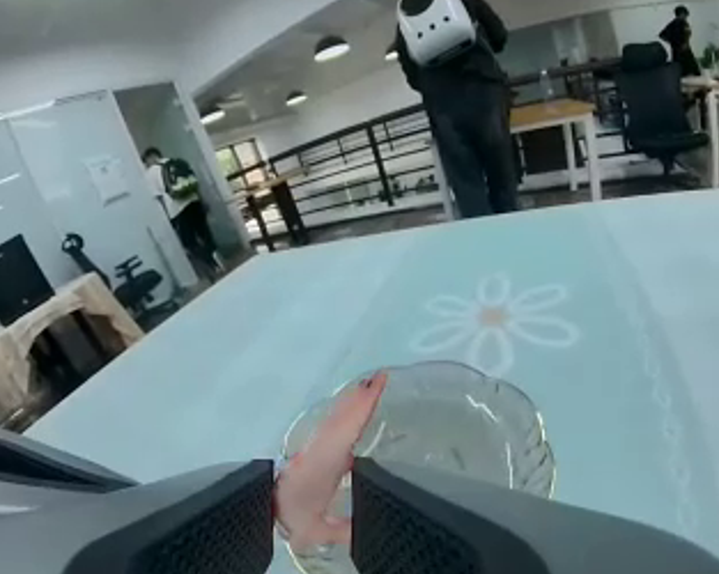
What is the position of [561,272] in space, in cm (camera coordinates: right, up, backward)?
(21.1, 1.5, -34.1)

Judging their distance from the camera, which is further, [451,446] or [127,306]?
[127,306]

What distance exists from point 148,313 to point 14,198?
1.501 meters

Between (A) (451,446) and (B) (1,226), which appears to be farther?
(B) (1,226)

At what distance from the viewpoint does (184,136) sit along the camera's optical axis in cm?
346.1

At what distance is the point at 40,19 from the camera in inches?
72.79

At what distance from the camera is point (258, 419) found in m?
0.287

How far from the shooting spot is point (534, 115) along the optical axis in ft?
5.936

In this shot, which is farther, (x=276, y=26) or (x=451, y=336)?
(x=276, y=26)

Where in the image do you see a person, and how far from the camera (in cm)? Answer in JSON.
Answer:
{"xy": [460, 88], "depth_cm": 145.8}

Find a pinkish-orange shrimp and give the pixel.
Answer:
(322,471)

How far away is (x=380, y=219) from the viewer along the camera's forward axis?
3.379 meters

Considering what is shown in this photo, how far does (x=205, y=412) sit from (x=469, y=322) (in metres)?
0.271

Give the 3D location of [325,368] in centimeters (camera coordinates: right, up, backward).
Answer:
(-3.2, -7.9, -32.7)

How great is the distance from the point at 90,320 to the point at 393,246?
236.9 cm

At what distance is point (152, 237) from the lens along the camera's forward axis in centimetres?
301.7

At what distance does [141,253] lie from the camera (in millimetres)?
2899

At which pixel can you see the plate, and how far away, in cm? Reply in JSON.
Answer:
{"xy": [499, 416], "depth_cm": 19.5}

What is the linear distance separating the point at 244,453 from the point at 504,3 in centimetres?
679.2

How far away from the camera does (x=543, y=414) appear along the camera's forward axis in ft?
0.680
